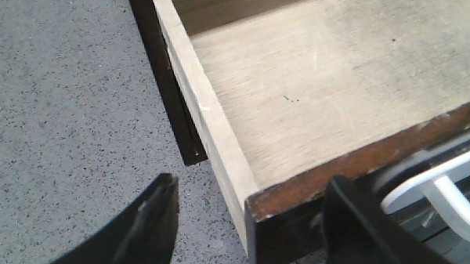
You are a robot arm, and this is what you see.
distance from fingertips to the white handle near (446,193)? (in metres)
My estimate: 0.086 m.
